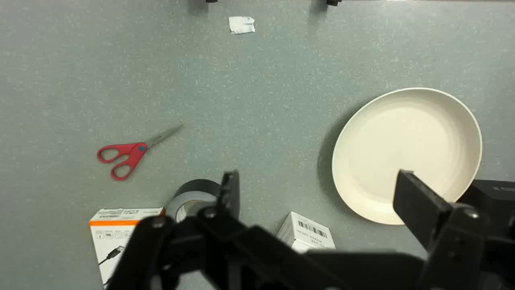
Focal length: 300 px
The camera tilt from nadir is 19 degrees.
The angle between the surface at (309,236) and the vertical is 1 degree.
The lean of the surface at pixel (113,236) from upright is 89 degrees.
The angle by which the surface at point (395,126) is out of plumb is 87 degrees.
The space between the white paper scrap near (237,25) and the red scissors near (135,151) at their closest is 18 centimeters.
